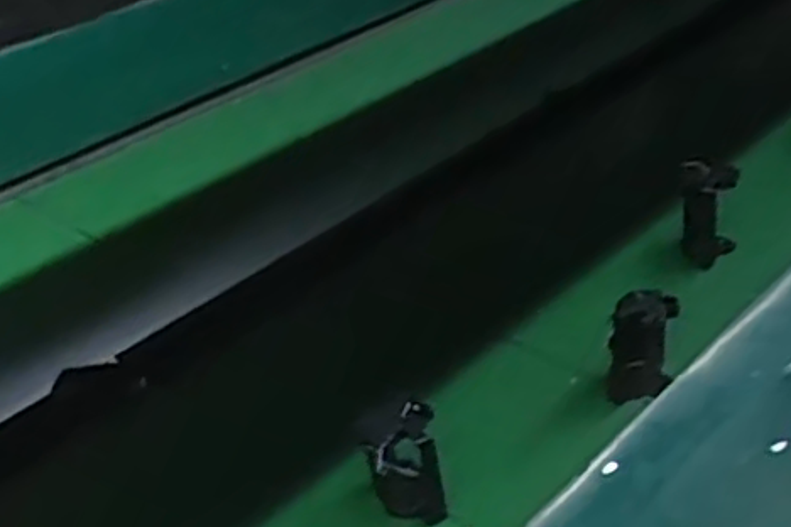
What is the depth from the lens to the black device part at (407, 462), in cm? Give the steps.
Edge pixels: (407, 398), (426, 525)
True span across the view ≈ 7.6 cm
Apparent span = sqrt((426 - 407)^2 + (525 - 398)^2) = 128 px
Focal length ≈ 990 px
Depth = focal length * true span / apparent span = 990 * 7.6 / 128 = 58.8 cm
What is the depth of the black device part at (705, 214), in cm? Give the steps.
Edge pixels: (706, 158), (705, 270)
True span across the view ≈ 9.0 cm
Apparent span = sqrt((706 - 705)^2 + (270 - 158)^2) = 112 px
Depth = focal length * true span / apparent span = 990 * 9.0 / 112 = 79.6 cm
